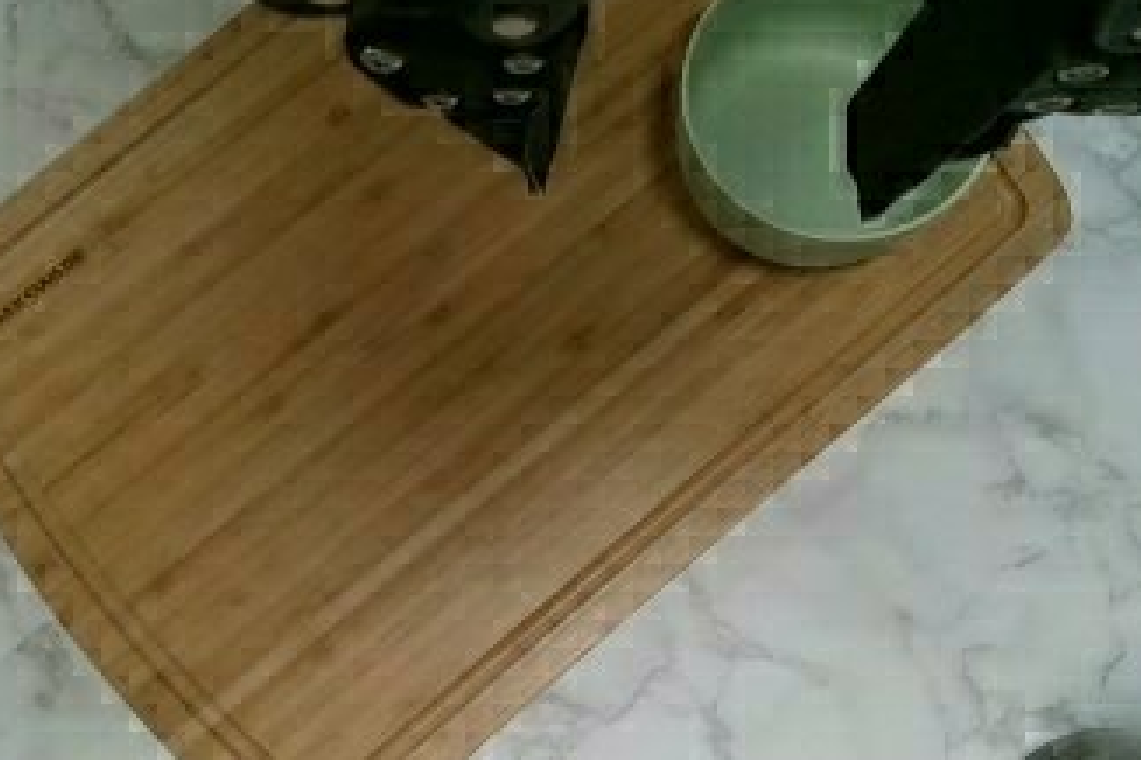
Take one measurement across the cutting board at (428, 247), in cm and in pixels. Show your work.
True size ≈ 29.3 cm
Opposite edges: (235, 23), (695, 556)
Size in the image = √((695 - 235)² + (556 - 23)²) = 704 px
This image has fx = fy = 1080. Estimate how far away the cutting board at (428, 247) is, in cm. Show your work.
Depth = focal length × true size / size in the image = 1080 × 29.3 / 704 = 44.9 cm
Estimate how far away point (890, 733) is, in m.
0.41
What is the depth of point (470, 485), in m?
0.42
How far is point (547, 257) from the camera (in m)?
0.43
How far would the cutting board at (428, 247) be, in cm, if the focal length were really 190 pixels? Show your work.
Depth = focal length × true size / size in the image = 190 × 29.3 / 704 = 7.9 cm
